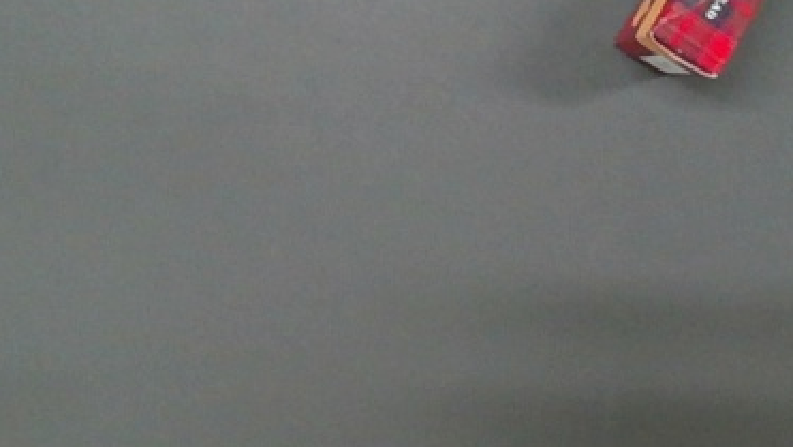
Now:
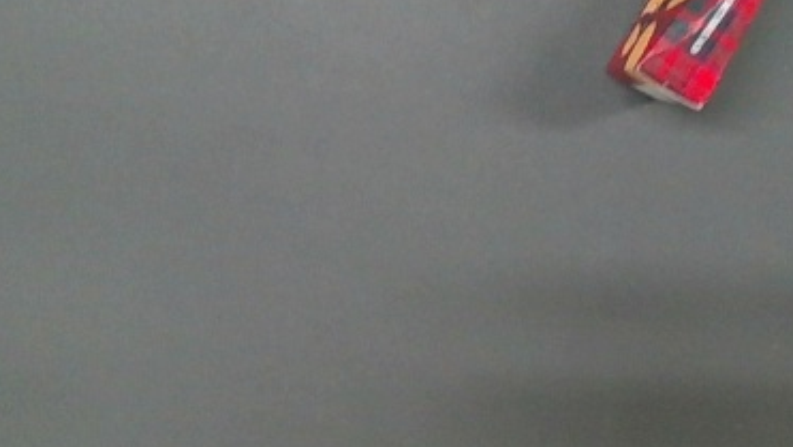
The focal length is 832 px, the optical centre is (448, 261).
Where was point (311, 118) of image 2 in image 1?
[309, 88]
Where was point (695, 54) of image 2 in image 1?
[711, 20]
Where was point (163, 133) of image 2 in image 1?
[156, 102]
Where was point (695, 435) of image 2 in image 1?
[699, 421]
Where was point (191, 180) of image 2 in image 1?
[184, 151]
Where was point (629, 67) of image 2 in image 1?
[640, 35]
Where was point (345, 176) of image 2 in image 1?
[344, 149]
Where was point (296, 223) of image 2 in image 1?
[292, 197]
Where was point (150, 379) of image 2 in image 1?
[139, 357]
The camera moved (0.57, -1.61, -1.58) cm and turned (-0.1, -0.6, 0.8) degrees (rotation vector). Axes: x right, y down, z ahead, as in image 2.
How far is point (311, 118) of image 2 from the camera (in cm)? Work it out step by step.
Match in image 1: (309, 88)
Lens distortion: small
Corrected for the turn = (309, 88) rotated by (0.1, 0.6, -0.8) degrees = (315, 89)
Disparity in y = 89 - 118 = -29 px
Pixels from centre = 89 - 261 = -172 px
Depth = (focal length × move down - pixels from centre × move ahead) / disparity = (832 × (-1.61) - (-172) × (-1.58)) / (-29) = (-1339.52 - 271.76) / (-29) = -1611.28 / (-29) = 55.6 cm
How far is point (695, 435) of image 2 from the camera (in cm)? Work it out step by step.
Match in image 1: (699, 421)
Lens distortion: small
Corrected for the turn = (699, 421) rotated by (0.1, 0.6, -0.8) degrees = (711, 416)
Disparity in y = 416 - 435 = -19 px
Pixels from centre = 416 - 261 = 155 px
Depth = (focal length × move down - pixels from centre × move ahead) / disparity = (832 × (-1.61) - 155 × (-1.58)) / (-19) = (-1339.52 - (-244.9)) / (-19) = -1094.62 / (-19) = 57.6 cm
